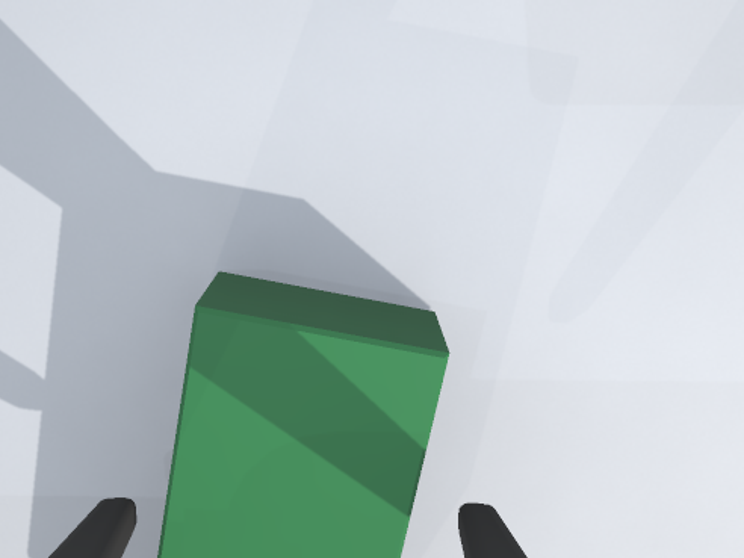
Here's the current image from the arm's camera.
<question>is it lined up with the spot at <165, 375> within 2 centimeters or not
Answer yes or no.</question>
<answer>no</answer>
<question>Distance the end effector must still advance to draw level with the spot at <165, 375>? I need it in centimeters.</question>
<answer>approx. 1.9 centimeters</answer>
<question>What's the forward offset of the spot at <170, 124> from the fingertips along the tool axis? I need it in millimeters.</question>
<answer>approx. 21 millimeters</answer>
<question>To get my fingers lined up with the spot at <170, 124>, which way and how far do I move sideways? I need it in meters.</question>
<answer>left by 0.025 meters</answer>
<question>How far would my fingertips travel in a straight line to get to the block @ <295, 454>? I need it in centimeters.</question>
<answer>approx. 1.8 centimeters</answer>
